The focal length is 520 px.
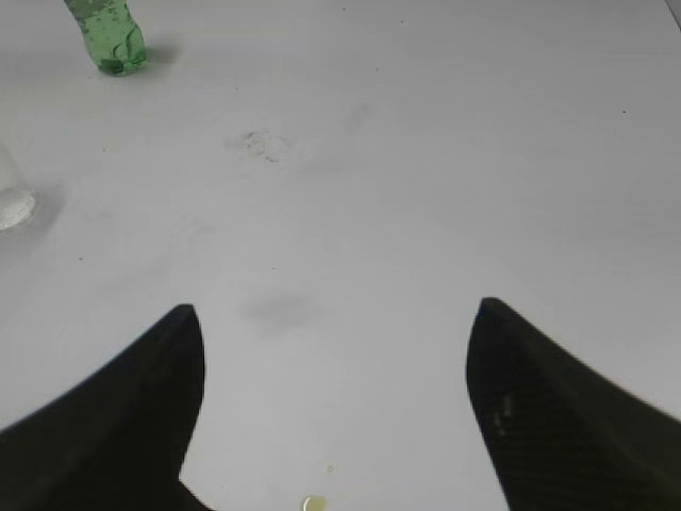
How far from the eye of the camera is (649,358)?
337 millimetres

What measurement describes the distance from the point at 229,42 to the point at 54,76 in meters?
0.193

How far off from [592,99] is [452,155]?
0.151 m

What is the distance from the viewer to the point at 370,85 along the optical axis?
0.531m

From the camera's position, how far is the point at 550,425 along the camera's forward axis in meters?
0.086

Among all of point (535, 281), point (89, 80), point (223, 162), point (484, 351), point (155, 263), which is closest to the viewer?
point (484, 351)

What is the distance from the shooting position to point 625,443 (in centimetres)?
6.8

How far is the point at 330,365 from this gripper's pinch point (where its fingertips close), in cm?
23.5

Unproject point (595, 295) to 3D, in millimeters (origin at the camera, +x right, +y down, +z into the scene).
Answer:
(176, 41, 367)

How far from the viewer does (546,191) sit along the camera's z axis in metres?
0.428

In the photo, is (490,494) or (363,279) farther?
(363,279)

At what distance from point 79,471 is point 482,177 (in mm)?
417

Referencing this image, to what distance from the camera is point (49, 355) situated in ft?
1.204

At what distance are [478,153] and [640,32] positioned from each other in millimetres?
255

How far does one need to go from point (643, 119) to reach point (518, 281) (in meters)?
0.219

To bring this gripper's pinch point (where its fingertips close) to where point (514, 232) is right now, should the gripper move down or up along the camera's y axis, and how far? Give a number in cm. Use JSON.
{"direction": "up", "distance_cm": 2.8}

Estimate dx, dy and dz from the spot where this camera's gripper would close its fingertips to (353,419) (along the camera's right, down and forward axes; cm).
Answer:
(0.8, 8.9, 20.4)

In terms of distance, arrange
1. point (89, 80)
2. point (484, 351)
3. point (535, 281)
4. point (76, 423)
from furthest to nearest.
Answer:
point (89, 80)
point (535, 281)
point (484, 351)
point (76, 423)

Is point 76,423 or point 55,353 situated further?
point 55,353

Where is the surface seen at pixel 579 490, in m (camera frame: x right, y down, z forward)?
(0.034, 0.037, 0.076)

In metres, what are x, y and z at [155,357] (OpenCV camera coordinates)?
(-0.032, 0.021, 0.091)

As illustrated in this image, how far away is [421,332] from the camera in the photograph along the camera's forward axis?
0.358 meters

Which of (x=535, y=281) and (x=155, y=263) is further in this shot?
(x=155, y=263)

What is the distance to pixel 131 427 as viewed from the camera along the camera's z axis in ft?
0.256

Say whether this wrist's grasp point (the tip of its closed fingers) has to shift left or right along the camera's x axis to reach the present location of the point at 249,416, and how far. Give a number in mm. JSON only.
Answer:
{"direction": "left", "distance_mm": 58}

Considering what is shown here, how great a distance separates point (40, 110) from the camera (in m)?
0.544

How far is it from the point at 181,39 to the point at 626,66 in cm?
47.7
